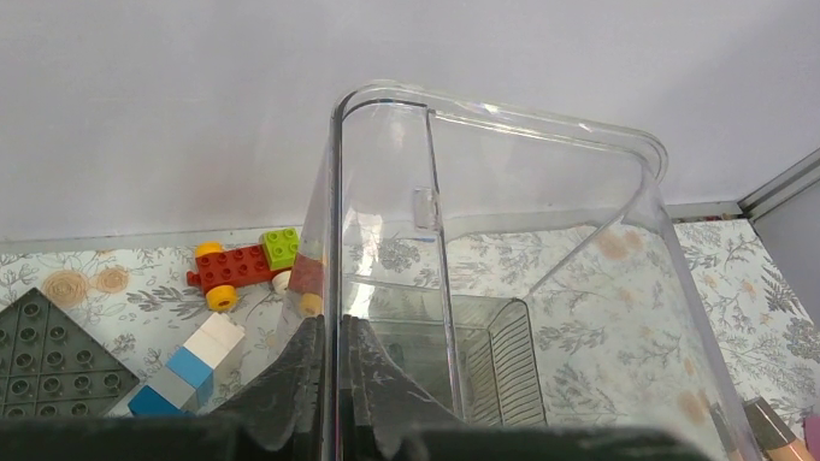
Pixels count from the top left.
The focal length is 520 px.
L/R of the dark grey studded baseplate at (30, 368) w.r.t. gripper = left
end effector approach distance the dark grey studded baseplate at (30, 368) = 12.3 centimeters
